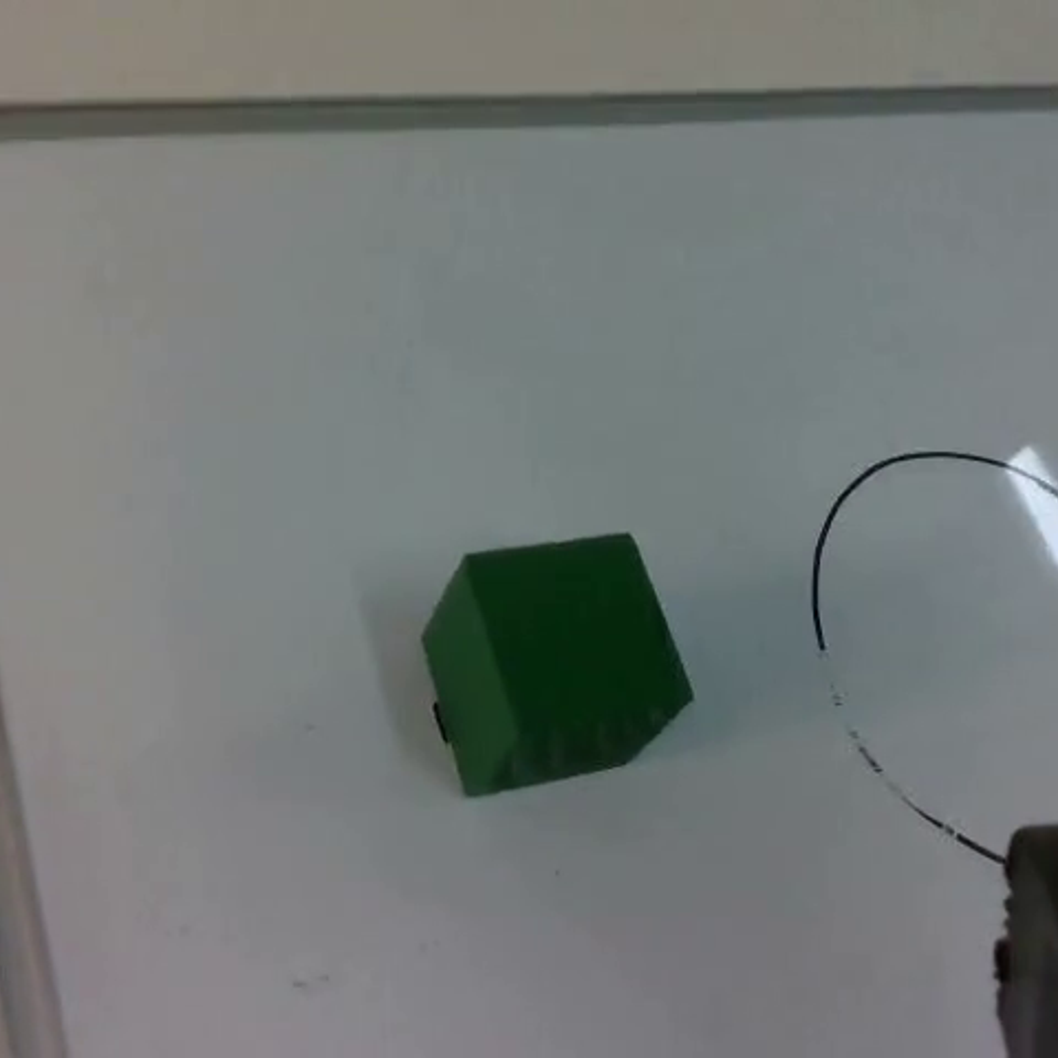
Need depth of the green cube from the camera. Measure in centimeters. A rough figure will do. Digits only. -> 34
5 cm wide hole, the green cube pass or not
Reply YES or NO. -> NO
